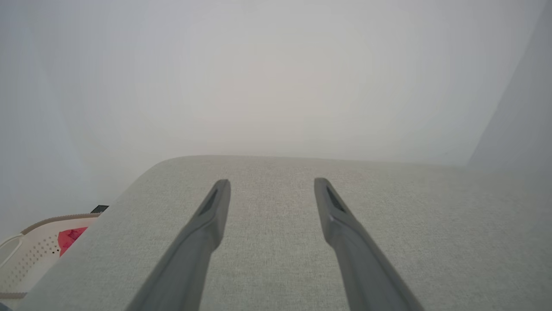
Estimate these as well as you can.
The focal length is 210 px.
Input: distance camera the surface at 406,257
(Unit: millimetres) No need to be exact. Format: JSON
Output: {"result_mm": 250}
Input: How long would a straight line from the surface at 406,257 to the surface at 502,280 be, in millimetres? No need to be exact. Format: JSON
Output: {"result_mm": 105}
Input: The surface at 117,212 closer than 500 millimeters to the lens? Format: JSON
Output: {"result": true}
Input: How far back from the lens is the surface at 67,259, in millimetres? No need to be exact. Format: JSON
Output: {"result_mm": 249}
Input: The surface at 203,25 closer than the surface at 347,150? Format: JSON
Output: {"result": true}
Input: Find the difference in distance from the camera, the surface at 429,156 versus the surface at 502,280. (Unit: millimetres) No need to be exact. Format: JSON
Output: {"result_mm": 488}
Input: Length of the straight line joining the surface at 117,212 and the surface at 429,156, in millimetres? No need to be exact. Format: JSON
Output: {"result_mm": 864}
